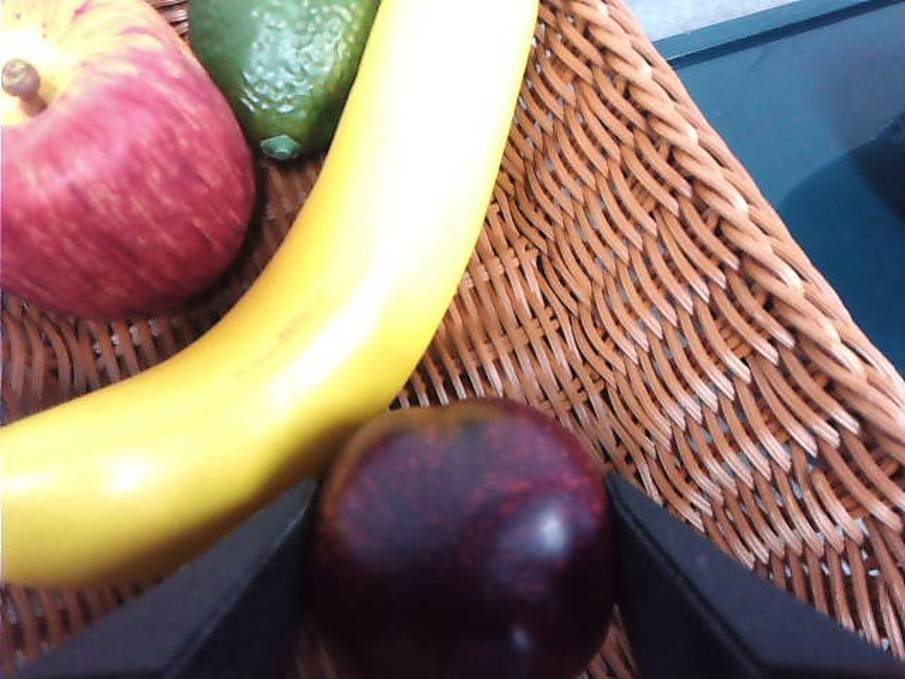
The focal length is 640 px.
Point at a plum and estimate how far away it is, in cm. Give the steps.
Pixel: (465, 543)
Opposite edges: (314, 538), (614, 538)
Size in pixels = 614 - 314 = 300 px
Real size ≈ 4.9 cm
Depth = focal length * real size / size in pixels = 640 * 4.9 / 300 = 10.5 cm
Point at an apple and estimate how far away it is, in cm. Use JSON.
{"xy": [120, 161], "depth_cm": 12.9}
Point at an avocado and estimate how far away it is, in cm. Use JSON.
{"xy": [284, 64], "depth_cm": 16.3}
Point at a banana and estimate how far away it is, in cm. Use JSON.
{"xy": [304, 326], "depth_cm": 13.7}
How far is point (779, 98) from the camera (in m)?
0.236
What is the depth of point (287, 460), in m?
0.130
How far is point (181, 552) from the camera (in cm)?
12.2
